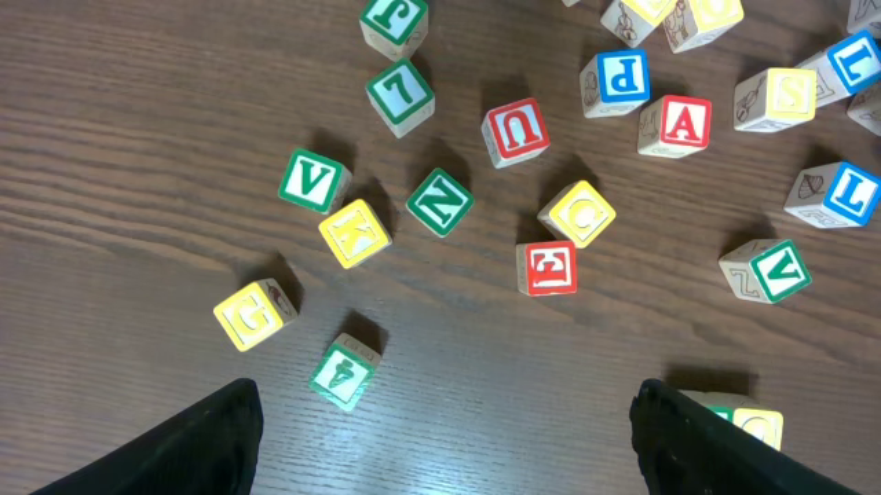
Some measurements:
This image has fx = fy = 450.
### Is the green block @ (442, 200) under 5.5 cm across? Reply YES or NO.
YES

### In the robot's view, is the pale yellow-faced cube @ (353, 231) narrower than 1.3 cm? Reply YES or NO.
NO

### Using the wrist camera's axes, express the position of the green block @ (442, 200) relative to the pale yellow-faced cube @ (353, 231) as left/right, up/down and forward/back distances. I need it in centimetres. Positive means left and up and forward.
(-5.1, 1.8, 0.2)

